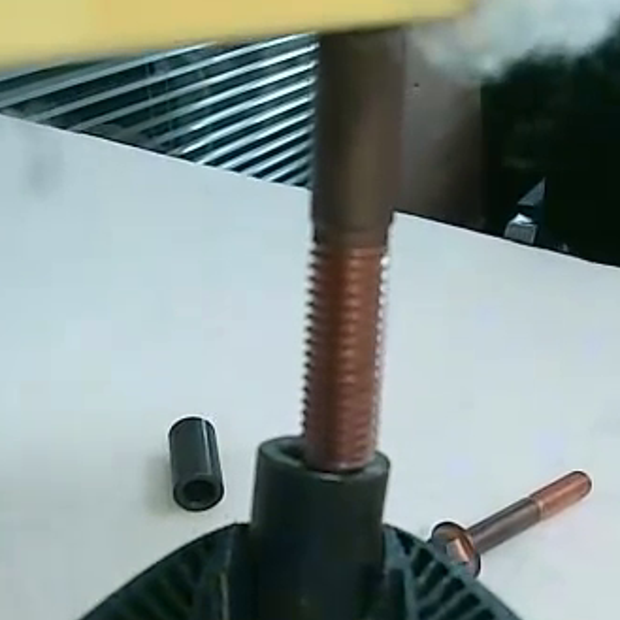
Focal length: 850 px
If someone behind the camera can't find the loose copper bolt near (519, 517), should I say check to the right or left of the loose black sleeve near (196, 464)?
a) right b) left
Answer: a) right
Suppose the loose copper bolt near (519, 517) gets bumped rightward in the photo. Does that move it toward the centre?
a) yes b) no
Answer: b) no
